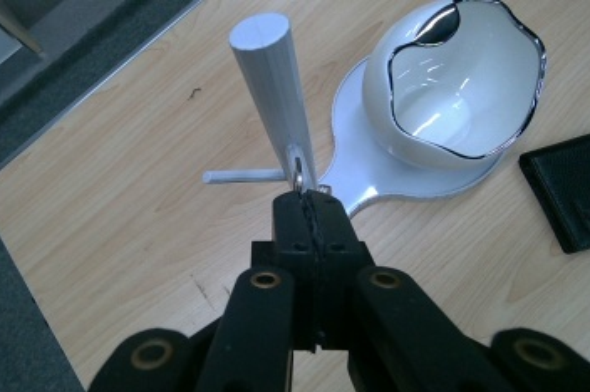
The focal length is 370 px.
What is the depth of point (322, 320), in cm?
8.3
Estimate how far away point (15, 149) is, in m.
1.218
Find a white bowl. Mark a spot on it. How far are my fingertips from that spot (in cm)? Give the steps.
Where the fingertips would meet: at (297, 225), depth ~ 11.4 cm
White bowl: at (453, 79), depth ~ 34.4 cm
Forward = object depth - fingertip depth = 34.4 - 11.4 = 23.0 cm
Right of the fingertips ~ 16.8 cm
Down from the fingertips ~ -12.3 cm
Distance = sqrt(forward**2 + right**2 + down**2) = sqrt(23.0**2 + 16.8**2 + (-12.3)**2) = 31.0 cm
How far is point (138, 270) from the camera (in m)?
0.376
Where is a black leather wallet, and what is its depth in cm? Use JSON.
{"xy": [570, 170], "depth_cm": 31.2}
